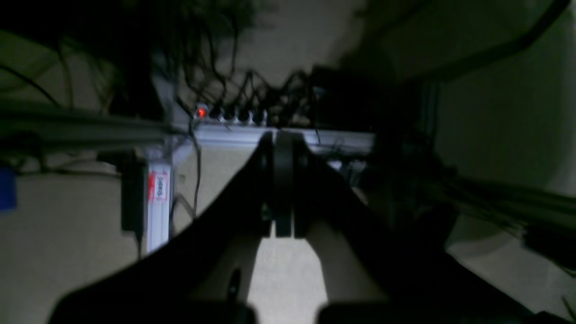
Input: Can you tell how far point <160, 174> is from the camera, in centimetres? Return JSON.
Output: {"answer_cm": 74.8}
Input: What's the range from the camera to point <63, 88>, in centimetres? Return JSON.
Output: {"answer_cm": 87.6}
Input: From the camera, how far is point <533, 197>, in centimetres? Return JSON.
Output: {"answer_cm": 57.7}
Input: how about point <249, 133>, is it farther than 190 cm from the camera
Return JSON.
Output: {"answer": false}
